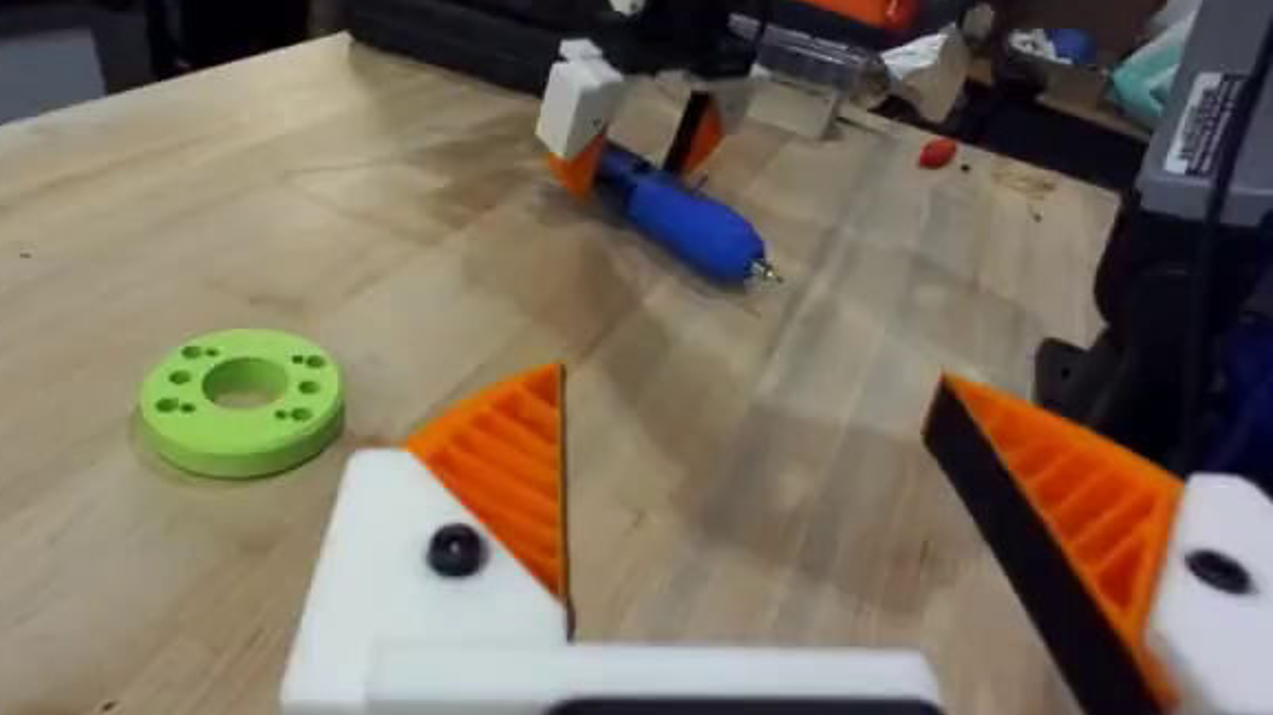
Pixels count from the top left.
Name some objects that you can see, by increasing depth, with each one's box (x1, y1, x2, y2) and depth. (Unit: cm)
green plastic ring: [139, 329, 344, 479], 38.5 cm
small red object: [918, 137, 958, 170], 81.9 cm

